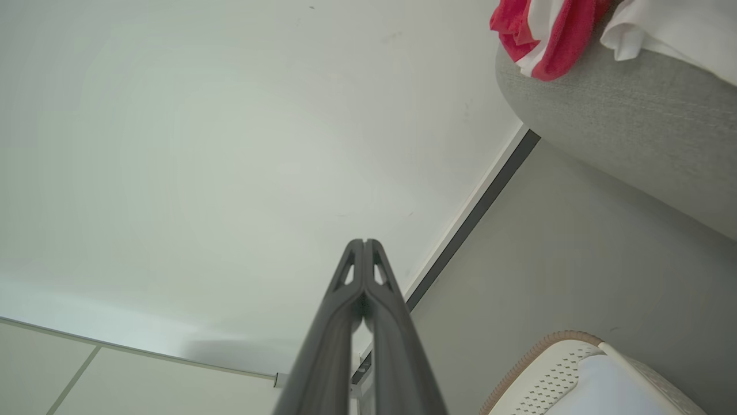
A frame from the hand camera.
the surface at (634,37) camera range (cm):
18
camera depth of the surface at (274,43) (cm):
55
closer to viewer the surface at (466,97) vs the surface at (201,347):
surface at (466,97)
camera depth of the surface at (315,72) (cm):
58
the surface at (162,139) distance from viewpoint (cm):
63
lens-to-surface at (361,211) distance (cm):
78
